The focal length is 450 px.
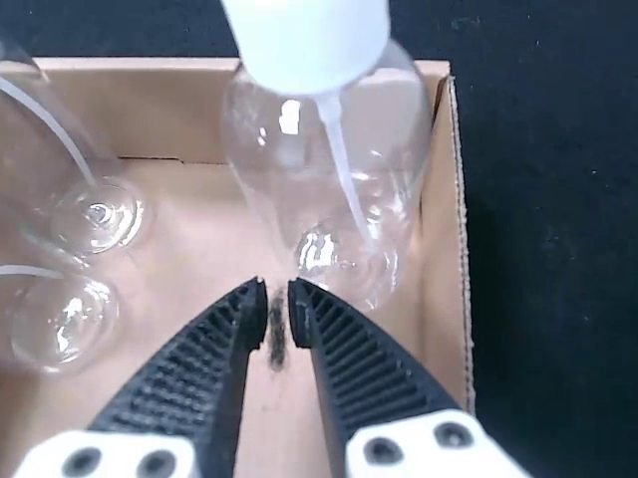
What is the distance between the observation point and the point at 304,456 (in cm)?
14.6

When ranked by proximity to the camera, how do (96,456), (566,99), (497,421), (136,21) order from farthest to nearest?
(136,21) > (566,99) > (497,421) > (96,456)

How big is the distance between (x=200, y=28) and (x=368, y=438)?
219mm

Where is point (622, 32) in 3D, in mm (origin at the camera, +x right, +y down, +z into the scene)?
(139, -90, 202)

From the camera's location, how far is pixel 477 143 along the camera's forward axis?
18.7 centimetres

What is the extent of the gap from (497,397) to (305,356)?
64 millimetres

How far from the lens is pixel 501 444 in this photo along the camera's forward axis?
0.141 metres

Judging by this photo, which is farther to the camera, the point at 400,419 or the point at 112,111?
the point at 112,111

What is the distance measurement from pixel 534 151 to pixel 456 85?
0.149 feet

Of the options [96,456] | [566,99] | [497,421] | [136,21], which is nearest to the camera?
[96,456]

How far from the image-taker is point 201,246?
18.1 cm

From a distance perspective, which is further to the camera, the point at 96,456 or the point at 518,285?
the point at 518,285

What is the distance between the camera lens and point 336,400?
9.0 cm

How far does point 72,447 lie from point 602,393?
0.149m

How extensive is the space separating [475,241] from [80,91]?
15.3cm

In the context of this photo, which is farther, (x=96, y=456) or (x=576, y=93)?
(x=576, y=93)

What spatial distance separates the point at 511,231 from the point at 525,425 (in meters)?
0.067

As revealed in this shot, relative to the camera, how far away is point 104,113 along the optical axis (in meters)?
0.172

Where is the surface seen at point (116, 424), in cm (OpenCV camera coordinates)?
(-3.6, 3.4, 8.2)

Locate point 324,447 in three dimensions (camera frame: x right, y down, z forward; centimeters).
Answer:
(0.4, 6.9, 14.6)

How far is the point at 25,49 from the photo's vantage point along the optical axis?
24.3cm

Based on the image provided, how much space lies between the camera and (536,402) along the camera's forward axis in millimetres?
145

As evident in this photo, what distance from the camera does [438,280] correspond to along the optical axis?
137 millimetres
